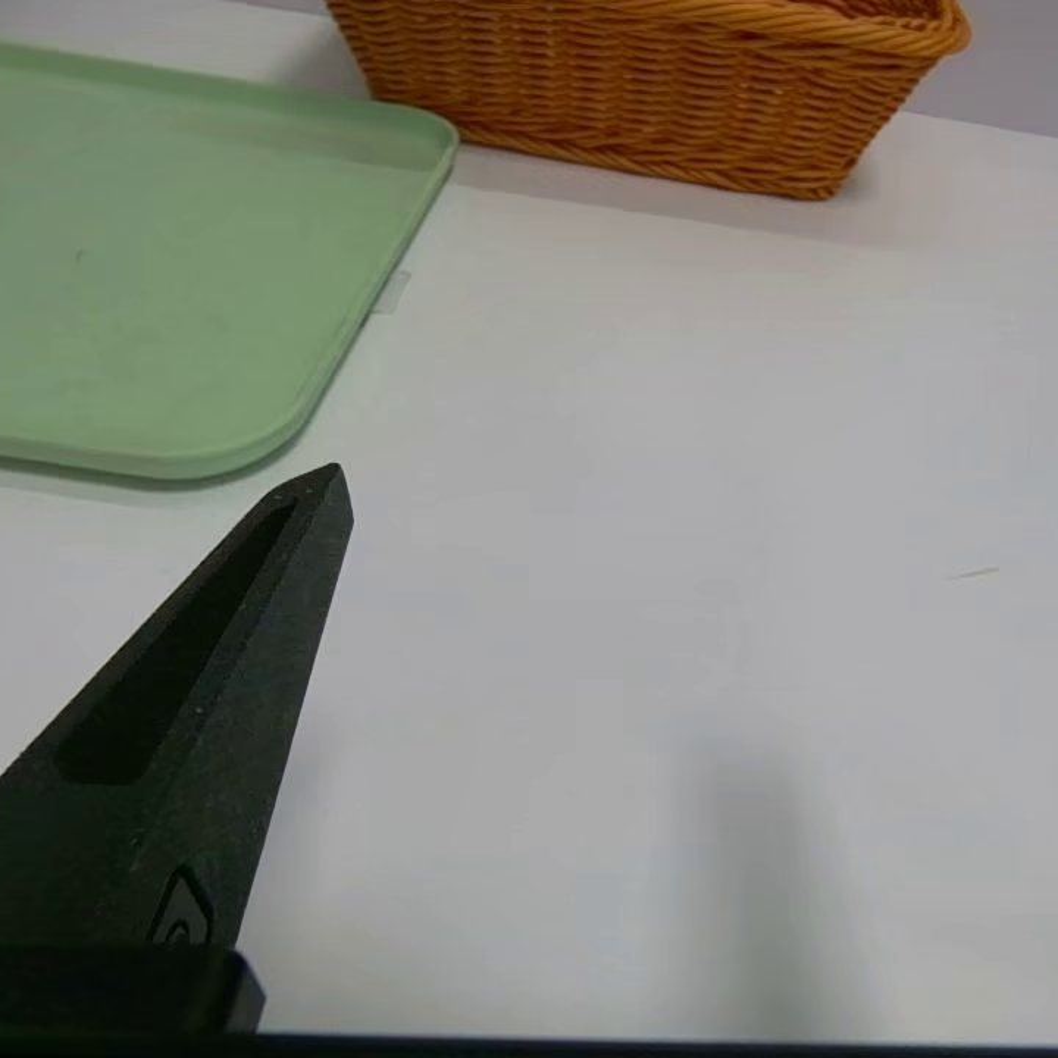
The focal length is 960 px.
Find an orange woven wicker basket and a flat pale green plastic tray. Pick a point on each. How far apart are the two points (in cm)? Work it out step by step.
Orange woven wicker basket: at (653, 88), depth ≈ 41.0 cm
Flat pale green plastic tray: at (6, 265), depth ≈ 31.9 cm
Gap in the image plane ≈ 24.3 cm
Depth gap = 41.0 - 31.9 = 9.1 cm
Total distance = sqrt(gap in the image plane^2 + depth gap^2) = sqrt(24.3^2 + 9.1^2) = 25.9 cm
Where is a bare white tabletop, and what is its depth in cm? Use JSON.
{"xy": [711, 441], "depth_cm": 30.6}
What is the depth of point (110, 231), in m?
0.344
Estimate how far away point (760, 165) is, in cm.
43.7
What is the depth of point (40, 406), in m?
0.270
